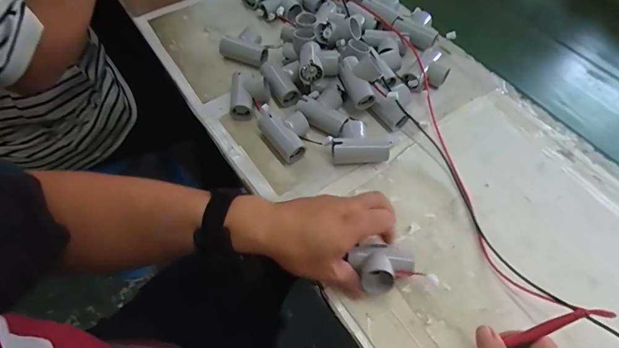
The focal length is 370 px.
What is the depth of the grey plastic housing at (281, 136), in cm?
52.3
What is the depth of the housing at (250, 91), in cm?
56.1
